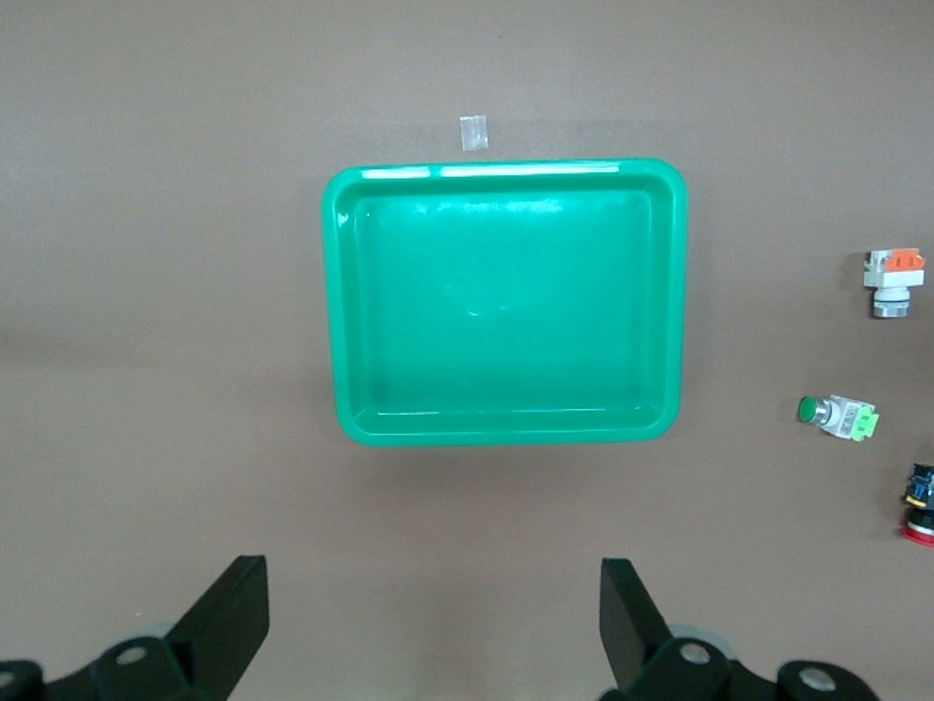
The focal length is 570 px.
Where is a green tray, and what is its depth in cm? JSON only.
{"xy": [507, 295], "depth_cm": 55.7}
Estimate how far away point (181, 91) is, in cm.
52.4
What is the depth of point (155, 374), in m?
0.585
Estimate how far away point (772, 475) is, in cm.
59.7
